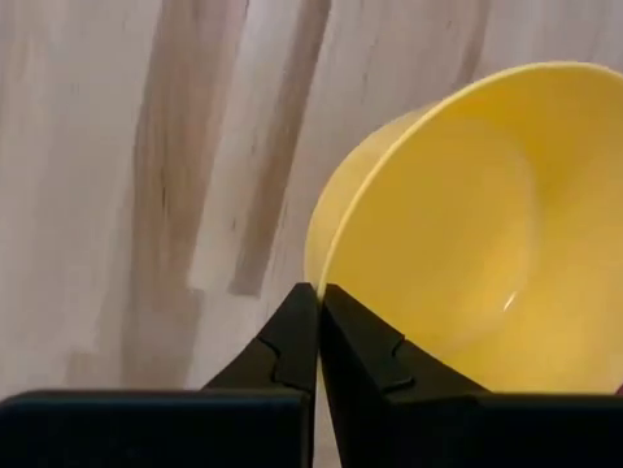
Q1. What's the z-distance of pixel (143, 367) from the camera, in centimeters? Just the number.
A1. 24.6

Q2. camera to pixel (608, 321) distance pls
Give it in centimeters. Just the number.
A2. 14.6

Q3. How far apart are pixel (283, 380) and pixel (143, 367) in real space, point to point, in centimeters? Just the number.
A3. 21.8

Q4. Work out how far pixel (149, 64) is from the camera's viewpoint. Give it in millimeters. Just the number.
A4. 218

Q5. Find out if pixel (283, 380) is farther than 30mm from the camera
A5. Yes.

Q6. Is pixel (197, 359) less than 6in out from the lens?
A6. No.

